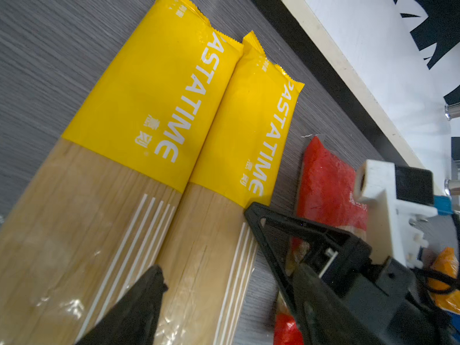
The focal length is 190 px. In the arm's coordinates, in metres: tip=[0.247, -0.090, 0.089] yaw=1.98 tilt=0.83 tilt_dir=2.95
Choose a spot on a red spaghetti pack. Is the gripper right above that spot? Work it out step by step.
Red spaghetti pack: at (327, 204)
Where the gripper would land: (187, 254)
Offset right in the picture ≈ 0.147 m
Offset up in the picture ≈ 0.032 m
Picture right, in the arm's axes = (cos(yaw), sin(yaw)) = (cos(1.98), sin(1.98)) = (-0.398, 0.917)
Picture up, in the arm's axes = (-sin(yaw), cos(yaw)) = (-0.917, -0.398)
Move = offset right * picture right + offset up * picture up = 0.147 * (-0.398, 0.917) + 0.032 * (-0.917, -0.398) = (-0.088, 0.122) m
Target = tip + move = (0.247, -0.090) + (-0.088, 0.122) = (0.159, 0.032) m
Distance to move = sqrt((-0.088)^2 + 0.122^2) = 0.150 m
Lined up (within 0.02 m)? 0.150 >= 0.02, so no
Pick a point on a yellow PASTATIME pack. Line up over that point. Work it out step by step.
Yellow PASTATIME pack: at (145, 115)
Where the gripper would land: (187, 254)
Offset right in the picture ≈ -0.035 m
Offset up in the picture ≈ 0.090 m
Picture right, in the arm's axes = (cos(yaw), sin(yaw)) = (cos(1.98), sin(1.98)) = (-0.398, 0.917)
Picture up, in the arm's axes = (-sin(yaw), cos(yaw)) = (-0.917, -0.398)
Move = offset right * picture right + offset up * picture up = -0.035 * (-0.398, 0.917) + 0.090 * (-0.917, -0.398) = (-0.069, -0.068) m
Target = tip + move = (0.247, -0.090) + (-0.069, -0.068) = (0.178, -0.158) m
Distance to move = sqrt((-0.069)^2 + (-0.068)^2) = 0.097 m
Already lined up (within 0.02 m)? 0.097 >= 0.02, so no
